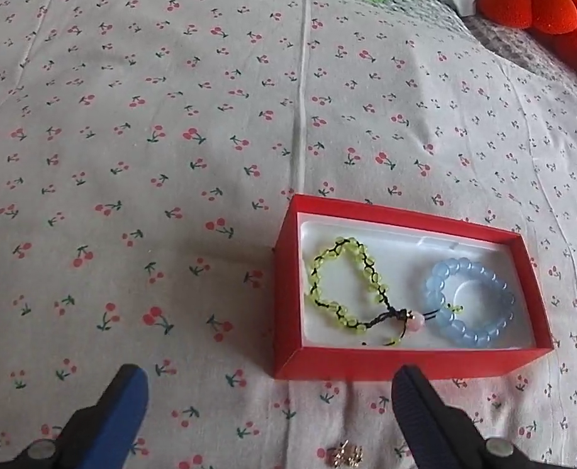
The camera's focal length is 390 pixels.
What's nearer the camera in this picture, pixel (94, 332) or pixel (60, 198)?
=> Pixel (94, 332) is nearer.
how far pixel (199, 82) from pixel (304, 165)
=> They're about 13 centimetres apart.
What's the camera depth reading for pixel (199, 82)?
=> Roughly 33 centimetres from the viewpoint.
